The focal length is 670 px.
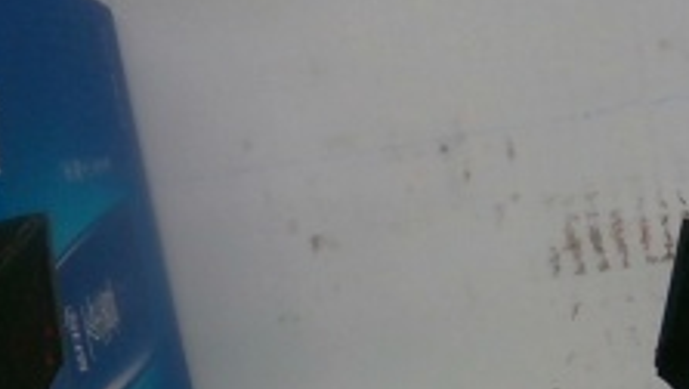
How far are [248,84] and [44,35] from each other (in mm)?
118

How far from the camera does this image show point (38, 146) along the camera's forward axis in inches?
7.54

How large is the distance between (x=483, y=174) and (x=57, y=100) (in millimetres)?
199

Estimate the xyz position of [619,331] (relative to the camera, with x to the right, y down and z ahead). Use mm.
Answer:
(136, 68, 343)

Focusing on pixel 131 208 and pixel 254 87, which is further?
pixel 254 87

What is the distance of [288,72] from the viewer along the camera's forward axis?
31.9cm

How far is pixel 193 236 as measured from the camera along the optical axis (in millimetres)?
326

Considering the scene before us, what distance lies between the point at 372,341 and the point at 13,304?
272mm

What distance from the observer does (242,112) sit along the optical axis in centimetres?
32.0

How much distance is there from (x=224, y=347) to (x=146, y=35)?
0.158m

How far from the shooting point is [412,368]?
0.340 meters

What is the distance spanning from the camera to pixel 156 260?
0.308 m

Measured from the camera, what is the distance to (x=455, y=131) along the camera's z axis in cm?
32.6

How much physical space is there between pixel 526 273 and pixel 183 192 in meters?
0.172

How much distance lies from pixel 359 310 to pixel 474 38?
14.2cm

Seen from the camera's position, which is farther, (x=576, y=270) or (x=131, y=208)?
(x=576, y=270)

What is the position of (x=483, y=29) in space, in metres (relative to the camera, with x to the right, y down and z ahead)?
(0.065, -0.078, 0.321)

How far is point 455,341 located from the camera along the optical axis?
1.113 feet

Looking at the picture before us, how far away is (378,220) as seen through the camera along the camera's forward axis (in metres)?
0.330

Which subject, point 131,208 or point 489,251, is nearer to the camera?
point 131,208

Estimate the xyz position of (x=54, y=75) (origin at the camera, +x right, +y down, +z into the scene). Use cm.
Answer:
(-9.6, -3.9, 21.4)
